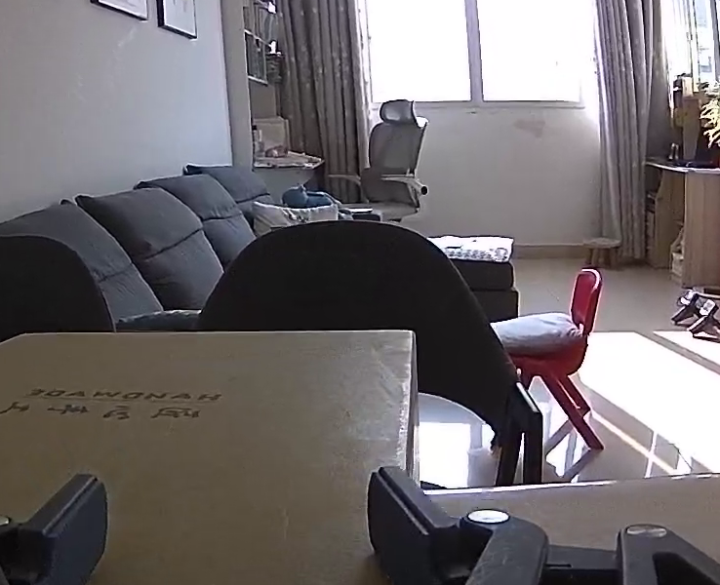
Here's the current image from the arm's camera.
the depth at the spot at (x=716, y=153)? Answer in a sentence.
Its depth is about 4.07 meters.
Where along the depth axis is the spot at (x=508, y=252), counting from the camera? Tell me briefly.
Somewhere near 3.19 meters.
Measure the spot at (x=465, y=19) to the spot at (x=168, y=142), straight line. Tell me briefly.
Around 2.49 meters, point to point.
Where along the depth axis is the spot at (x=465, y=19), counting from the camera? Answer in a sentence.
The depth is 4.47 meters.
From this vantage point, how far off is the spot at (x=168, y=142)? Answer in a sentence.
It's roughly 2.82 meters from the lens.
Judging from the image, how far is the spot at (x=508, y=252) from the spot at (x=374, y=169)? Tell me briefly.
Approximately 1.42 meters.
